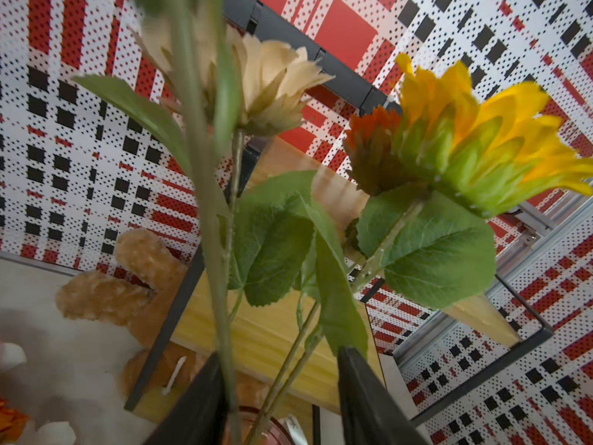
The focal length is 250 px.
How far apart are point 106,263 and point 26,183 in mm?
168

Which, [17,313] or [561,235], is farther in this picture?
[561,235]

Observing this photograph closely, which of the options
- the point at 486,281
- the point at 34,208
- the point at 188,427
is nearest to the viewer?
the point at 188,427

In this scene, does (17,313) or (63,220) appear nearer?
(17,313)

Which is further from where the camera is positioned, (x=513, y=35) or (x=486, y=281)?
(x=513, y=35)

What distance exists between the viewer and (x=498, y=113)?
91mm

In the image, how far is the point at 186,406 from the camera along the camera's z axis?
0.066m

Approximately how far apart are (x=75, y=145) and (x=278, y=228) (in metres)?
0.369

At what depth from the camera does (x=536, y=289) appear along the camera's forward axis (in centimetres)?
56.5

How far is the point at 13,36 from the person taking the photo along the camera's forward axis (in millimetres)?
266

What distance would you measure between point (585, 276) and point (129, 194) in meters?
0.834

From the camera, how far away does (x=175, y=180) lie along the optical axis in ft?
1.302

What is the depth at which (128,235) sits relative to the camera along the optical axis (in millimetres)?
367

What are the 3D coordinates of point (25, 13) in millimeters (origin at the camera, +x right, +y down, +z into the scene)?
(-295, -212, 257)

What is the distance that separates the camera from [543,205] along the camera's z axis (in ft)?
1.793

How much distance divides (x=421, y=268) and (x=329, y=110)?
11.32 inches

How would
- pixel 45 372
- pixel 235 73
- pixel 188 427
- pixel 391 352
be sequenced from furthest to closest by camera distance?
pixel 391 352 > pixel 45 372 > pixel 235 73 > pixel 188 427

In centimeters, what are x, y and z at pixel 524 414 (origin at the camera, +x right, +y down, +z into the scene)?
(43.7, 34.6, 51.8)

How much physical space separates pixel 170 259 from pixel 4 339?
212mm

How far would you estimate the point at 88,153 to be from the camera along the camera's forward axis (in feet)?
1.153

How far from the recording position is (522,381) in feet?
1.758

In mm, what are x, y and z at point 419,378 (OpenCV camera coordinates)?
(328, 392, 709)

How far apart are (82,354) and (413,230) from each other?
1.458 ft
